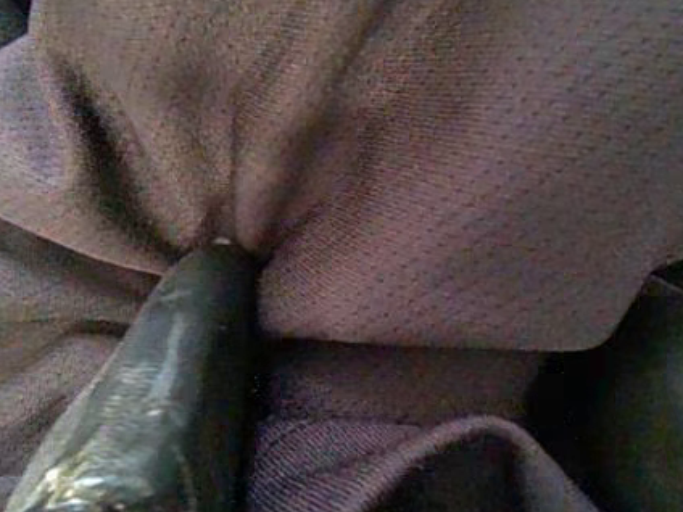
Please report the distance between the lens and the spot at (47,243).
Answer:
9.5 centimetres
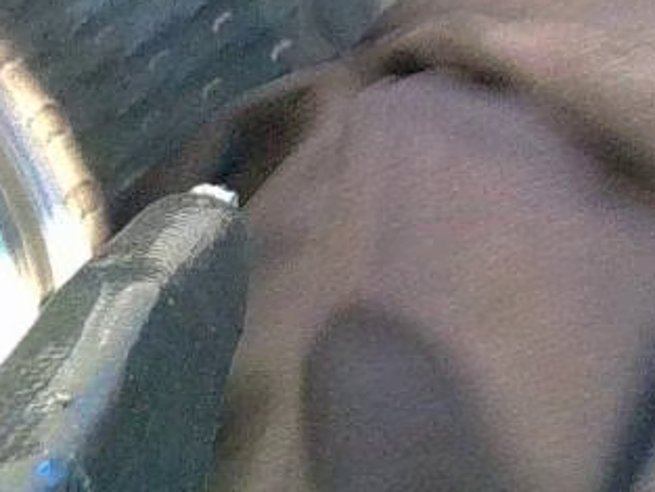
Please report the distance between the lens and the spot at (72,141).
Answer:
55.2 centimetres
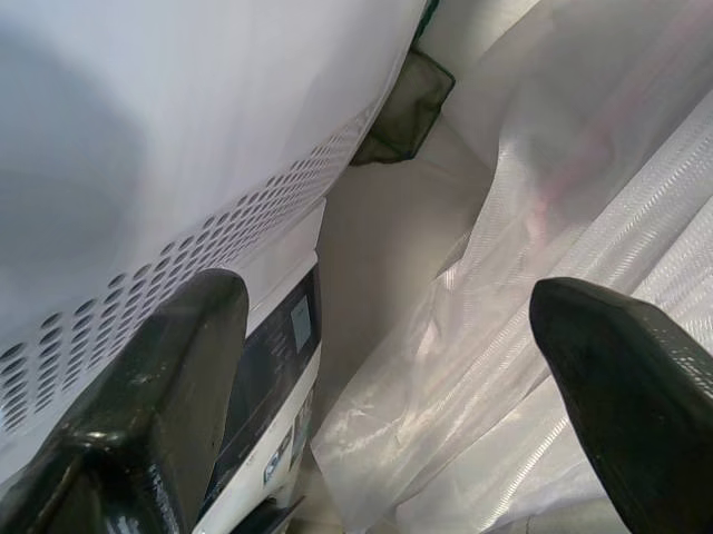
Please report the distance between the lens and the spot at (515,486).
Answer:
36.4 centimetres
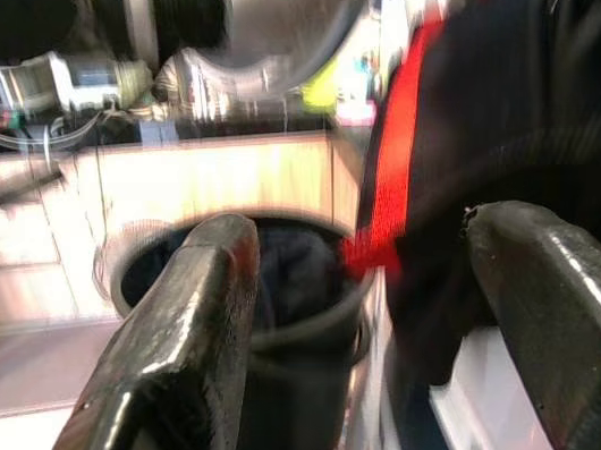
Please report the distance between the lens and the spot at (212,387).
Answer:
6.2 centimetres
